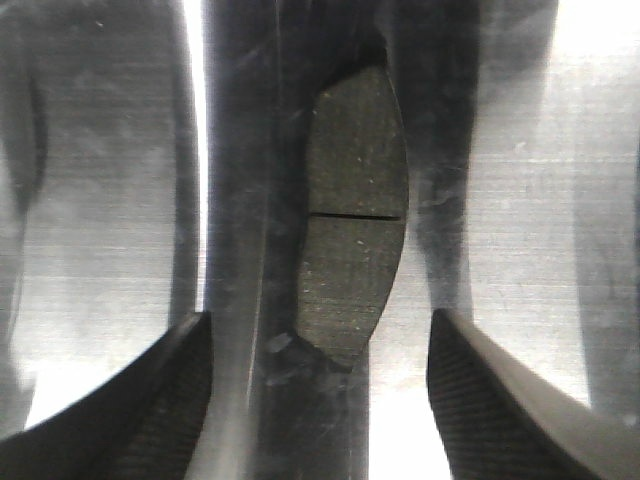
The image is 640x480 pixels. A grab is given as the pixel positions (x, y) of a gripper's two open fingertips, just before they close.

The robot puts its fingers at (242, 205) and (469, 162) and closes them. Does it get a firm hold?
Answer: Yes

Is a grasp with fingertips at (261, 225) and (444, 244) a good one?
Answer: Yes

